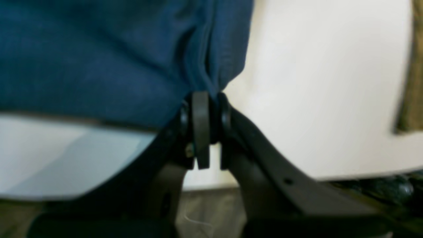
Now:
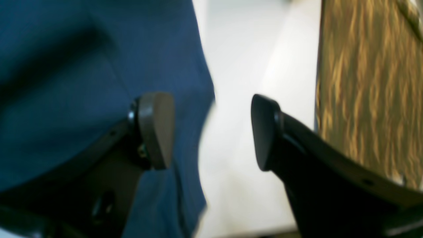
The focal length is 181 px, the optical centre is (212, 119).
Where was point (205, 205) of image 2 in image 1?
hidden
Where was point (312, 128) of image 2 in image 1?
[403, 52]
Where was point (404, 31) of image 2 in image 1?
out of view
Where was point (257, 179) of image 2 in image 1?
[320, 117]
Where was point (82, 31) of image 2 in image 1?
out of view
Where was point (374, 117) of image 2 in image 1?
out of view
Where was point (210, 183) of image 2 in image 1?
[254, 114]
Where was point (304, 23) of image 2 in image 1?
out of view
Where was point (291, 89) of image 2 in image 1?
out of view
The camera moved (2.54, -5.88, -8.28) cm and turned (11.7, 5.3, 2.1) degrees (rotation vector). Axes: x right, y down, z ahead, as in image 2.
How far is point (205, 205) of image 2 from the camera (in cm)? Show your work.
Same point in image 1: hidden, so can't triangulate
Depth: about 23.9 cm
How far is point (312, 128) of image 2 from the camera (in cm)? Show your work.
Same point in image 1: (403, 52)
Lens distortion: too large to triangulate
Depth: about 33.5 cm
